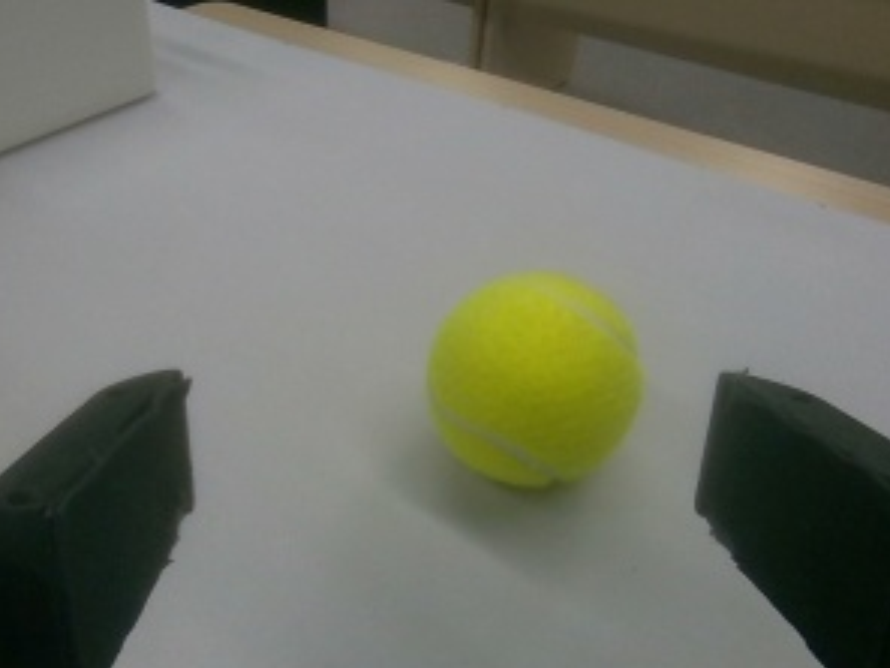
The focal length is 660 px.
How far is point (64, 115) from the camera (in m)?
0.395
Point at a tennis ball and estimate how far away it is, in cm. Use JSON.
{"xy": [533, 356], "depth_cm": 18.3}
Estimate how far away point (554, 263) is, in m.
0.316
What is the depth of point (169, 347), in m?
0.270
